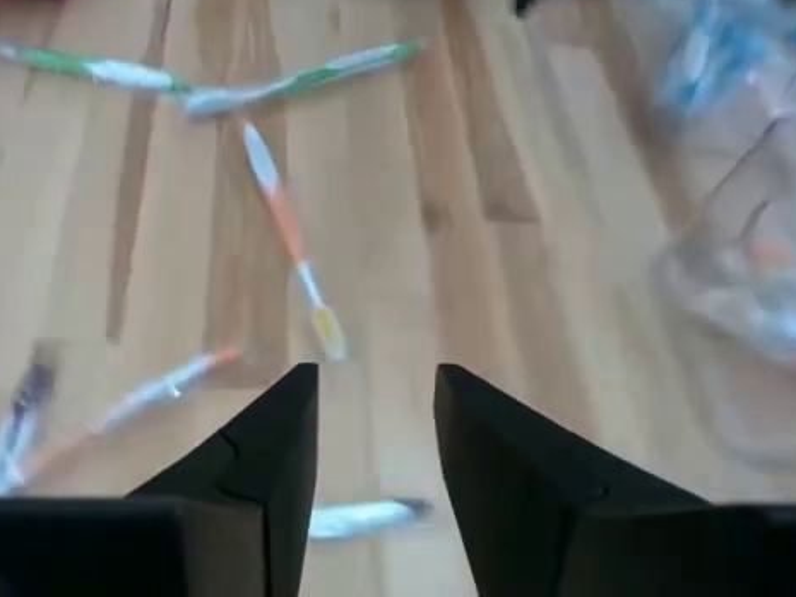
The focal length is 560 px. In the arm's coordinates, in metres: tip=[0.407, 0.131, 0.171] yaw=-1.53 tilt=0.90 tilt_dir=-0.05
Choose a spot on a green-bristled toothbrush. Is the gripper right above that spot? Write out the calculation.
Green-bristled toothbrush: pixel (209, 101)
Where the gripper would land: (303, 521)
Offset right in the picture ~ -0.072 m
Offset up in the picture ~ 0.265 m
Picture right, in the arm's axes = (cos(yaw), sin(yaw)) = (cos(-1.53), sin(-1.53)) = (0.041, -0.999)
Picture up, in the arm's axes = (-sin(yaw), cos(yaw)) = (0.999, 0.041)
Move = offset right * picture right + offset up * picture up = -0.072 * (0.041, -0.999) + 0.265 * (0.999, 0.041) = (0.262, 0.083) m
New position = tip + move = (0.407, 0.131) + (0.262, 0.083) = (0.669, 0.214) m
Length of the move = sqrt(0.262**2 + 0.083**2) = 0.275 m
Lined up (within 0.02 m)? 0.275 >= 0.02, so no
